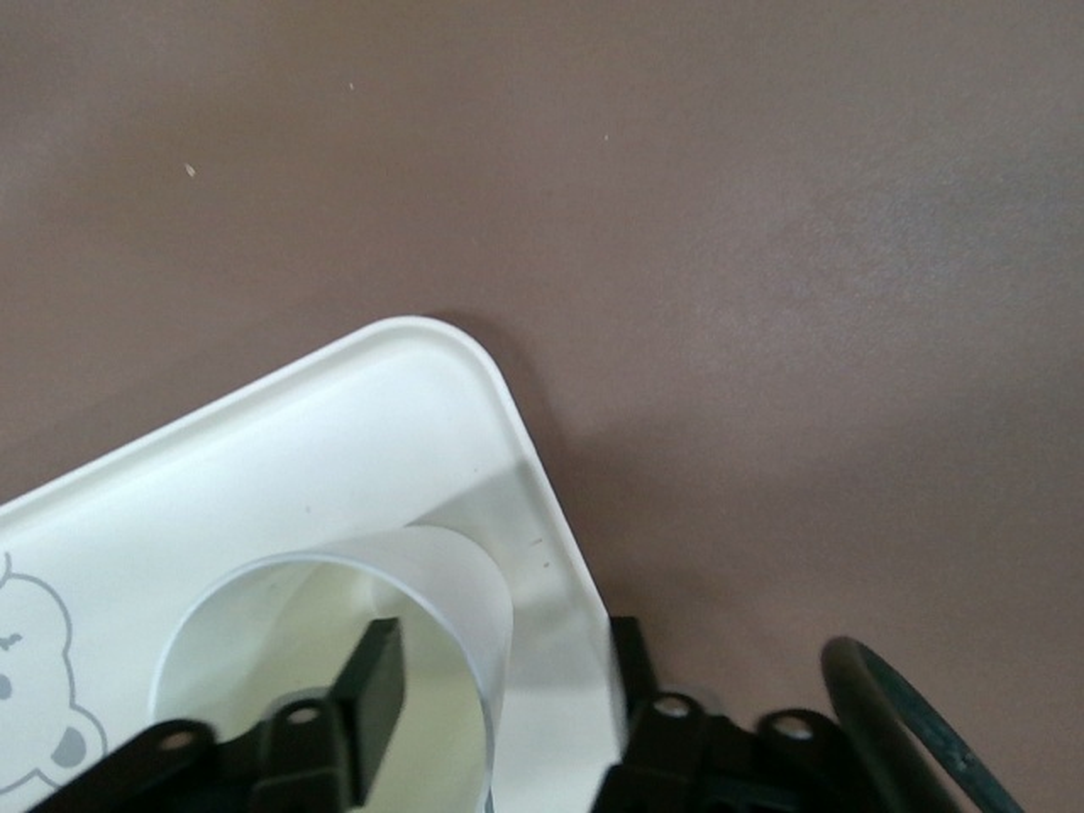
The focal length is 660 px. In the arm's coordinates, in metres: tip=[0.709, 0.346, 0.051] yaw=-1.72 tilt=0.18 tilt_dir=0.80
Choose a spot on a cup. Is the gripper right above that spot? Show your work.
Cup: pixel (441, 575)
Going straight down, the gripper lands at: (503, 647)
Error right in the picture ≈ -0.015 m
Error up in the picture ≈ 0.019 m
Picture right, in the arm's axes = (cos(yaw), sin(yaw)) = (cos(-1.72), sin(-1.72)) = (-0.149, -0.989)
Picture up, in the arm's axes = (-sin(yaw), cos(yaw)) = (0.989, -0.149)
Move = error right × picture right + error up × picture up = -0.015 × (-0.149, -0.989) + 0.019 × (0.989, -0.149) = (0.021, 0.012) m
Target = tip + move = (0.709, 0.346) + (0.021, 0.012) = (0.730, 0.358) m
Distance to move = √(0.021² + 0.012²) = 0.024 m
Lined up (within 0.02 m)? 0.024 ≥ 0.02, so no
